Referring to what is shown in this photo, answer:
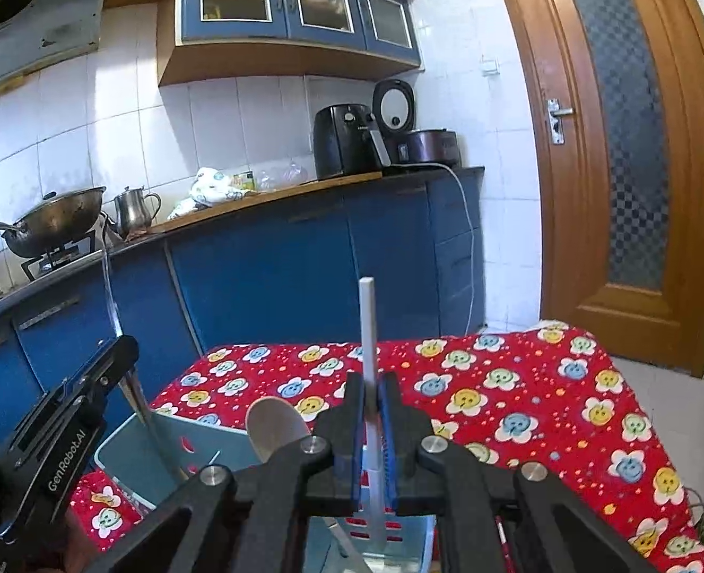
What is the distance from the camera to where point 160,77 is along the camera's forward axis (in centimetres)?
79.5

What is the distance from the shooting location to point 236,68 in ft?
3.093

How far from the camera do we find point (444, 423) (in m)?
0.268

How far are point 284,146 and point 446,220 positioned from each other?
719 mm

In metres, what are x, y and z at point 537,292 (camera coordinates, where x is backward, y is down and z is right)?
(-1.284, 0.020, 0.823)

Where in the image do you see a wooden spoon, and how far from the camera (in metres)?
[275,427], 0.136 metres

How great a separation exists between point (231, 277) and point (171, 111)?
0.758m

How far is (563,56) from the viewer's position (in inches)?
31.01

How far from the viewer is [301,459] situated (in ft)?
0.238

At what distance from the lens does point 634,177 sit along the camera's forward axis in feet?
2.584

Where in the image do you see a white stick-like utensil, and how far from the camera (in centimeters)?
(368,324), 11.2 centimeters

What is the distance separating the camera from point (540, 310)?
1.264 metres

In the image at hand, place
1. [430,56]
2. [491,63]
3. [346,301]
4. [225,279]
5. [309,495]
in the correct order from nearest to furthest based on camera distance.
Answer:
[309,495] → [225,279] → [346,301] → [491,63] → [430,56]

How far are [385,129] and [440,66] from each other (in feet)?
1.434

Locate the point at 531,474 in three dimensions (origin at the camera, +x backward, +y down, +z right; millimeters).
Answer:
(-62, 47, 44)

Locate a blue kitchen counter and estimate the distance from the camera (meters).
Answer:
(272, 260), 0.733 meters

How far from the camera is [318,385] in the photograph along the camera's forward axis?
362mm

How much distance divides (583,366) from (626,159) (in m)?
1.036

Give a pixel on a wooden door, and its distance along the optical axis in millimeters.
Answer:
(627,143), 761 millimeters

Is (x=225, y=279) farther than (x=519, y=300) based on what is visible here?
No

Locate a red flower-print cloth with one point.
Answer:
(527,409)

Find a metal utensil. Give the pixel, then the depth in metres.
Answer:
[352, 552], 0.137 metres

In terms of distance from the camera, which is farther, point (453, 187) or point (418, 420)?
point (453, 187)
